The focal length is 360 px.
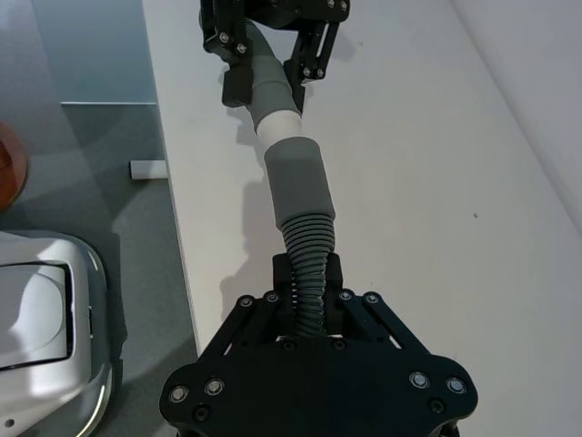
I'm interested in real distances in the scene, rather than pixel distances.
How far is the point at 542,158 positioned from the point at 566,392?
27.9 cm

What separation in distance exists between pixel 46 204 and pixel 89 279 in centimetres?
37.5

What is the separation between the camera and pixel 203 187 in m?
0.341

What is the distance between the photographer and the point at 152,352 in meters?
1.131

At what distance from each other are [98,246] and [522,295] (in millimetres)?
1234

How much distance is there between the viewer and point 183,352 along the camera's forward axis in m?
1.149

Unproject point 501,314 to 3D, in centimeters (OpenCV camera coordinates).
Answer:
(21.2, 9.8, 36.0)

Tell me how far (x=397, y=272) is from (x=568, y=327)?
198mm

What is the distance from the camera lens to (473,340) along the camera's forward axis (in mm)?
342

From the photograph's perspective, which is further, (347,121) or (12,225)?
(12,225)

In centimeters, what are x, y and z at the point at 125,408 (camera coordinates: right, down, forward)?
(-50.4, 57.1, 106.3)

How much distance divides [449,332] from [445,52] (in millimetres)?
376

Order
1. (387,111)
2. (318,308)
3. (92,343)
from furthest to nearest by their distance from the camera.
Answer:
1. (92,343)
2. (387,111)
3. (318,308)

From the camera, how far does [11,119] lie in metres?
1.317

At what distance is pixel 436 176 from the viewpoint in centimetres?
40.6

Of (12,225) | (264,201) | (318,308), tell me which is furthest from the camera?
(12,225)

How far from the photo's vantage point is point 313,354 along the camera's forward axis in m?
0.119

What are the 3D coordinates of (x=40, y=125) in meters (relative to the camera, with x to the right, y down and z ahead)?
(-0.951, -0.351, 1.333)

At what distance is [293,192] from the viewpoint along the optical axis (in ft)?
0.572

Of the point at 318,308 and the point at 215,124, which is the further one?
the point at 215,124

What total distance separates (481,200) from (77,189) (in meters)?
1.315

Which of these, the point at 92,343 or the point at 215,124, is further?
the point at 92,343

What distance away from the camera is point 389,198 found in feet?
1.249
